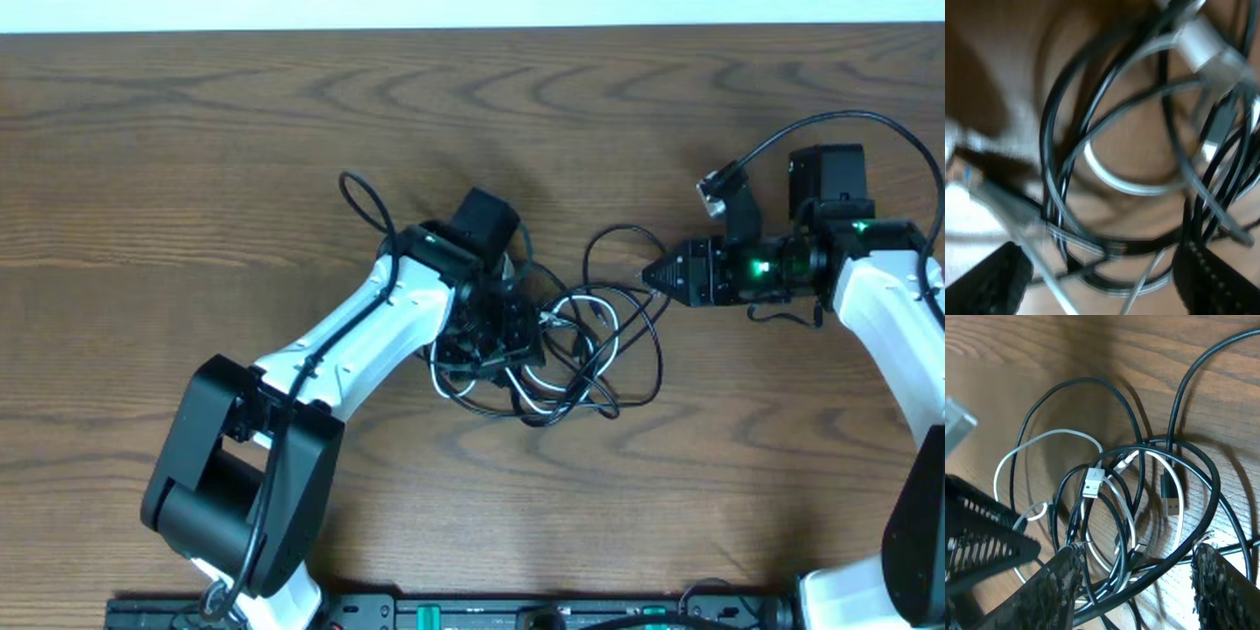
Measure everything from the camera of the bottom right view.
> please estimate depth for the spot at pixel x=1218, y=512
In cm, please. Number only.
18.7
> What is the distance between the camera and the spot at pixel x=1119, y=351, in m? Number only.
0.245
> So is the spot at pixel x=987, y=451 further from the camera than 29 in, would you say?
no
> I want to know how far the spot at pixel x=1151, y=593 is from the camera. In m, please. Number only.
0.229
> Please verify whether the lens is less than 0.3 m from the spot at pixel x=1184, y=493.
yes
